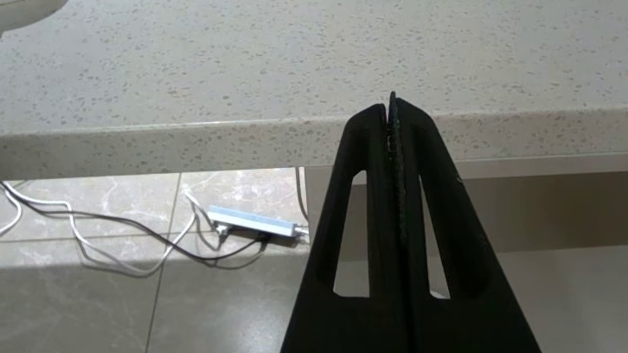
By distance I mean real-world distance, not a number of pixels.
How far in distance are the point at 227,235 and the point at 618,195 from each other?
0.84 m

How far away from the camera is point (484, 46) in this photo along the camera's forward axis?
0.37 metres

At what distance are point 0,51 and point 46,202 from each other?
114.7cm

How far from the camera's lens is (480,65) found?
14.16 inches

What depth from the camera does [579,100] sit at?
0.33 m

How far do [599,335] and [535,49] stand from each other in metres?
0.43

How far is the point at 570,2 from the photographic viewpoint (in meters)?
0.41

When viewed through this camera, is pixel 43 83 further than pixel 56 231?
No

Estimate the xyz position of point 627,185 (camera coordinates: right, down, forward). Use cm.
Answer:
(45.2, 1.3, 78.0)

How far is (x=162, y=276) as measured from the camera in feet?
4.14

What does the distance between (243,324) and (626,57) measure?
968 mm

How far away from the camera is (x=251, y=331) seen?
1164mm

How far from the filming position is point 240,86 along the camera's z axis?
35.1cm

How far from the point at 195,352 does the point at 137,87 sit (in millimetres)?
899

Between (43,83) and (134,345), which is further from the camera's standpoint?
(134,345)

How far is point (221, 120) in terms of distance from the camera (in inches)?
12.90

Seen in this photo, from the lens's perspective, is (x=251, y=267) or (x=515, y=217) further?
(x=251, y=267)

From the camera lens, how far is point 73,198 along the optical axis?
56.51 inches

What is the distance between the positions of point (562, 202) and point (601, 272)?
0.366 feet

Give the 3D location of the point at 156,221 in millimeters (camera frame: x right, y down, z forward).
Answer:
(-375, 107, 1369)

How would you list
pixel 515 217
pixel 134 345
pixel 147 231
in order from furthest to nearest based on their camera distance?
1. pixel 147 231
2. pixel 134 345
3. pixel 515 217

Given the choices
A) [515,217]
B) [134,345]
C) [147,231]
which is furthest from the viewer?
[147,231]

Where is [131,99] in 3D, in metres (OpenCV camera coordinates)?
(-0.111, -0.048, 0.347)
